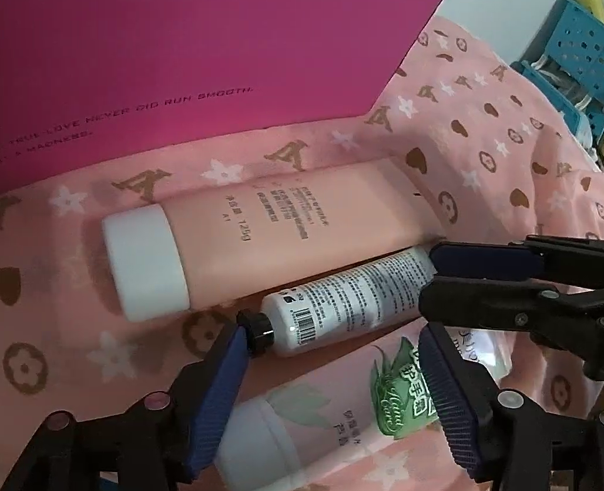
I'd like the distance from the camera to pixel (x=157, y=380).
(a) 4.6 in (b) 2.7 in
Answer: a
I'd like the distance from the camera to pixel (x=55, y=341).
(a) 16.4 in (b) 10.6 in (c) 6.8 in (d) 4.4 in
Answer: d
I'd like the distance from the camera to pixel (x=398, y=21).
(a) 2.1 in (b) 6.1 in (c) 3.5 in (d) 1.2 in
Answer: b
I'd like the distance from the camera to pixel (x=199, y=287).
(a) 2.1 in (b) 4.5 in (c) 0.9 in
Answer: b
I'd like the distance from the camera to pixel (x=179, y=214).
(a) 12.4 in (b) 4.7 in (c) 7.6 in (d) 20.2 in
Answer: b
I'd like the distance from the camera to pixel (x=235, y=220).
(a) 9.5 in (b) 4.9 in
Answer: b
